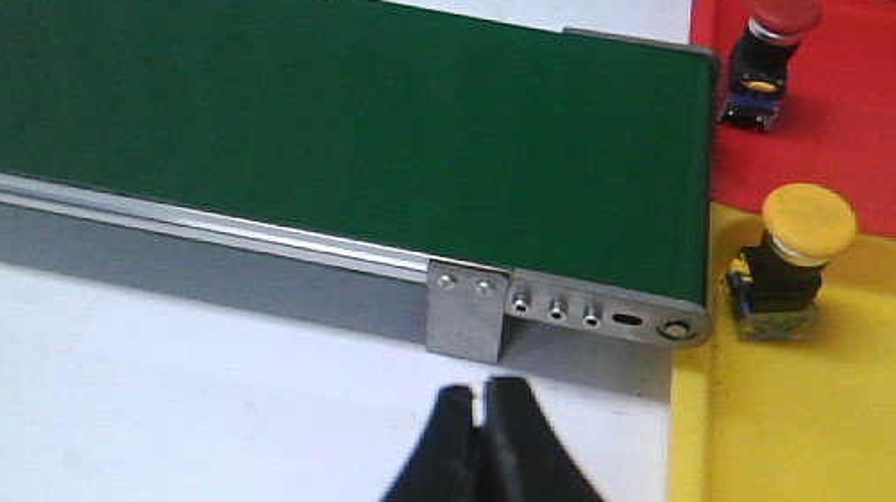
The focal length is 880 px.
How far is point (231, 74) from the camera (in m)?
0.408
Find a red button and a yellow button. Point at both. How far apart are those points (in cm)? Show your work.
Red button: pixel (782, 8), depth ≈ 44.8 cm
Yellow button: pixel (811, 222), depth ≈ 35.9 cm
Gap across the image ≈ 10.9 cm
Depth gap = 44.8 − 35.9 = 8.9 cm
Distance = √(gap across the image² + depth gap²) = √(10.9² + 8.9²) = 14.1 cm
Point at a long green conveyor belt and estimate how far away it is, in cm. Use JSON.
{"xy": [143, 86], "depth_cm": 40.0}
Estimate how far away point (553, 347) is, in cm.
40.3
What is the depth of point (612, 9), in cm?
56.4
